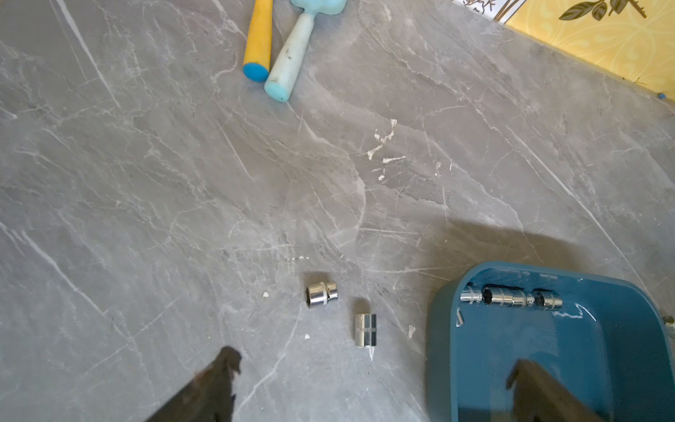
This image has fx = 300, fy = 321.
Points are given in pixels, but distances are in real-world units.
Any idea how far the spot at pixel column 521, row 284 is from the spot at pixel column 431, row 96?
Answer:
about 23.0 cm
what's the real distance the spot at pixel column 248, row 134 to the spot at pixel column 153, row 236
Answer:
about 11.7 cm
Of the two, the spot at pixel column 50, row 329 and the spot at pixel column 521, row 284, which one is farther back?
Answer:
the spot at pixel column 521, row 284
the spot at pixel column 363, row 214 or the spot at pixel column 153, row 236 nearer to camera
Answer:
the spot at pixel column 153, row 236
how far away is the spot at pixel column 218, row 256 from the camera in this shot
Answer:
about 27.1 cm
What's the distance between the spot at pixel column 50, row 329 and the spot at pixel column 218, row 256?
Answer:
about 11.6 cm
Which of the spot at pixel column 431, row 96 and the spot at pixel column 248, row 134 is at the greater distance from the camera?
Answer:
the spot at pixel column 431, row 96
